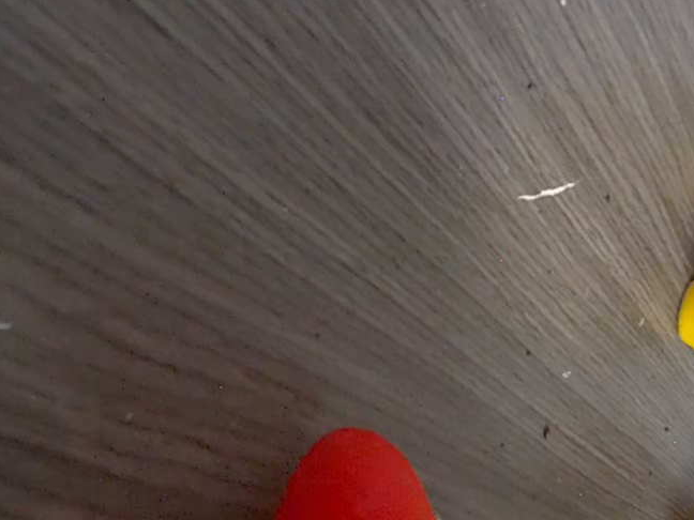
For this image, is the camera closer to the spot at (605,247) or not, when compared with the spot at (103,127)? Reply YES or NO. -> NO
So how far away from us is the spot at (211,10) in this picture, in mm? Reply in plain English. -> Relative to the camera, the spot at (211,10) sits at a depth of 107 mm.
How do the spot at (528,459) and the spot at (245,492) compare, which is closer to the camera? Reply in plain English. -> Between the spot at (528,459) and the spot at (245,492), the lens is nearest to the spot at (245,492).
